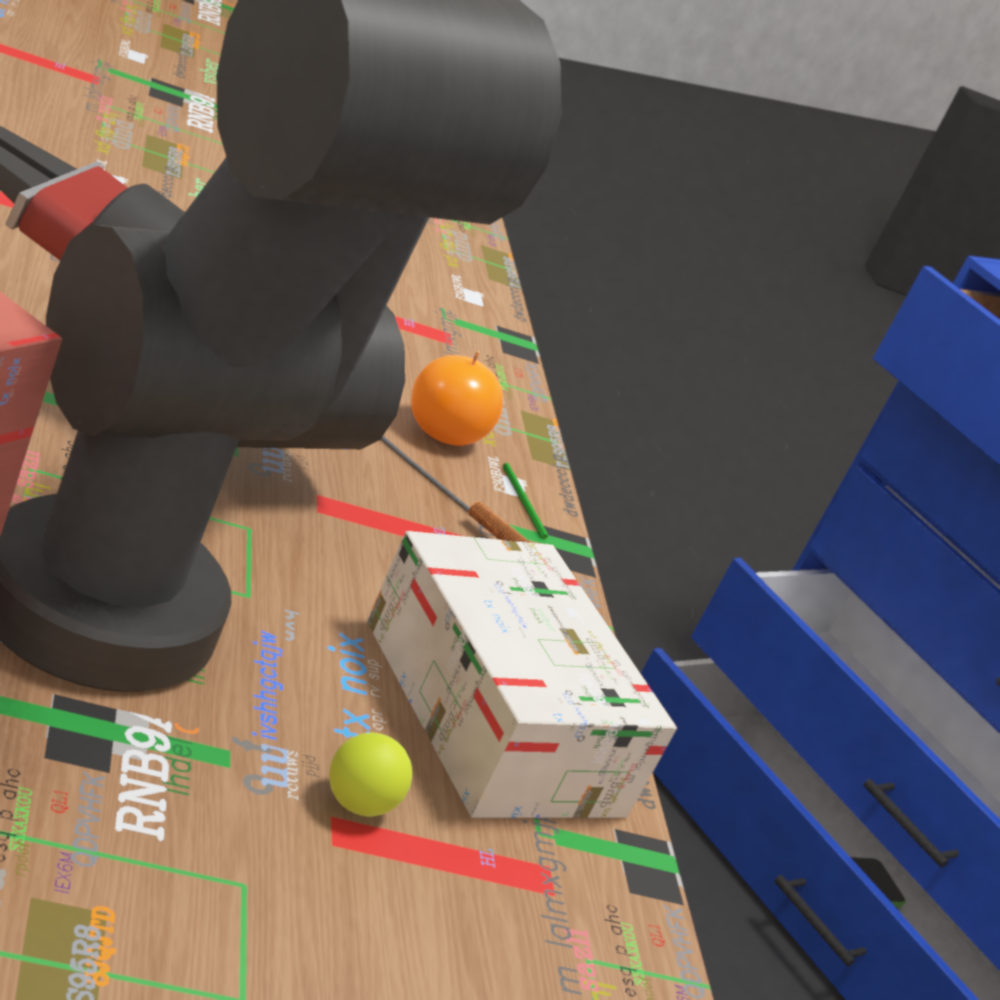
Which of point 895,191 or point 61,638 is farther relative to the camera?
point 895,191

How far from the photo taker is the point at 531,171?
0.755 meters

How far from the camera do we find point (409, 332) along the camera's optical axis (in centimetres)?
139.3

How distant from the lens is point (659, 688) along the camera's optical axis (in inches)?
84.05

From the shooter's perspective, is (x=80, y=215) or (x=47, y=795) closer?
(x=47, y=795)

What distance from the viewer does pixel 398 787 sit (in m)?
0.882

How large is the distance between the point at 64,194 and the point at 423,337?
378 mm

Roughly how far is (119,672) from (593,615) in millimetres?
263

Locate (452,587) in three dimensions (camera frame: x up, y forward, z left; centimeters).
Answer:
(-4.6, 98.2, 2.5)

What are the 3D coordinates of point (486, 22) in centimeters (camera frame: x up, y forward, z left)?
(18.8, 73.5, 0.5)

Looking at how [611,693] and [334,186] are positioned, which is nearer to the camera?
[334,186]

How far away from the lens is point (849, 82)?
5327 mm

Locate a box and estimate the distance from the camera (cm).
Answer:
(517, 679), 93.2 cm

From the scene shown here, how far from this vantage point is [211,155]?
1536 millimetres

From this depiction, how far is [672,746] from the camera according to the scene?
212.0 cm

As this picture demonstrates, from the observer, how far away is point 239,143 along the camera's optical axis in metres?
0.743

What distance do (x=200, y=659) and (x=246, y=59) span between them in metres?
0.321

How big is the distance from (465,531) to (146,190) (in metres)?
0.286
